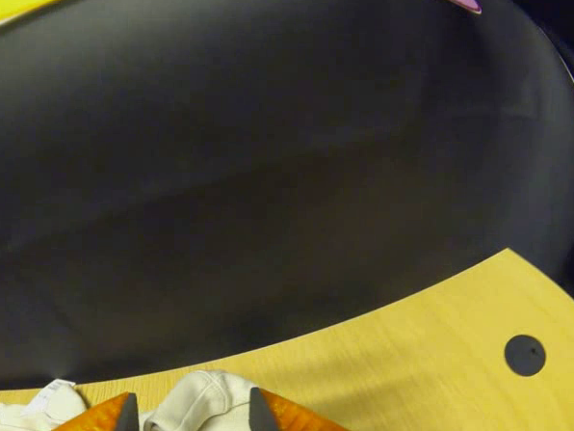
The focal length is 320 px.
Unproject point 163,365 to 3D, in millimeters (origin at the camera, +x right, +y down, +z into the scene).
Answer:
(-114, 167, 250)

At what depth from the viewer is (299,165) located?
21.9cm

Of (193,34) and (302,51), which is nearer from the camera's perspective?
(193,34)

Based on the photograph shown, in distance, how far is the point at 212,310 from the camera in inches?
9.52

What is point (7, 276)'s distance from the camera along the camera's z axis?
167 millimetres

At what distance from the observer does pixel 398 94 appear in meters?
0.226

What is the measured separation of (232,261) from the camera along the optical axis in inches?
9.06

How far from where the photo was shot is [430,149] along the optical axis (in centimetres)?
25.8

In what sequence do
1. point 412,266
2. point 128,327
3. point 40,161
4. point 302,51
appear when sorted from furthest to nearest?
point 412,266, point 128,327, point 302,51, point 40,161

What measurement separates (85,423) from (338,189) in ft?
0.749

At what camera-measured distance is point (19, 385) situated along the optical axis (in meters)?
0.202

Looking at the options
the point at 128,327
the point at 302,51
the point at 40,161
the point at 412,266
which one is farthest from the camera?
the point at 412,266

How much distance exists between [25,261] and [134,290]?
94mm

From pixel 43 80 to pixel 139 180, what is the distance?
0.106 meters

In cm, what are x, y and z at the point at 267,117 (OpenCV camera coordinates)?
(-0.9, -7.5, 19.9)

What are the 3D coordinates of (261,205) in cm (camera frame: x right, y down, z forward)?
(-1.8, -0.8, 22.1)

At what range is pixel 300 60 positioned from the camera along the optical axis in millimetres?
191

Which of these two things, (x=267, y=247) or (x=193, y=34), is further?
(x=267, y=247)

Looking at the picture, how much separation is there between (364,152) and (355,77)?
66mm

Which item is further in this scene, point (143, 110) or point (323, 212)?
point (323, 212)

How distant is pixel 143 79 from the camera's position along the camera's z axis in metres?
0.162

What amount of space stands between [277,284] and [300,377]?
92mm

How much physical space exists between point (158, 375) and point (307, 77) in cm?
30.7
